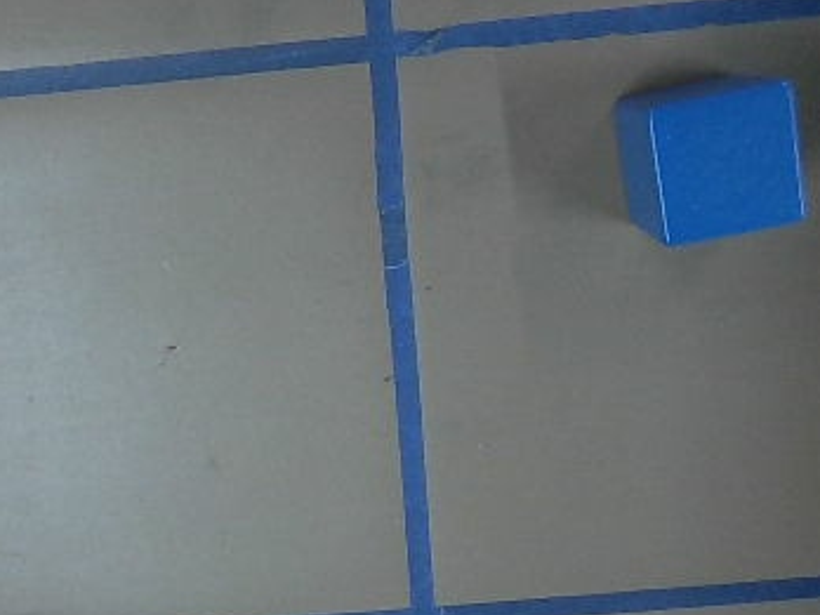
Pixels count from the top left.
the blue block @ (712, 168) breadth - 6.2 centimetres
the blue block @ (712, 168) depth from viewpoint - 37.2 centimetres
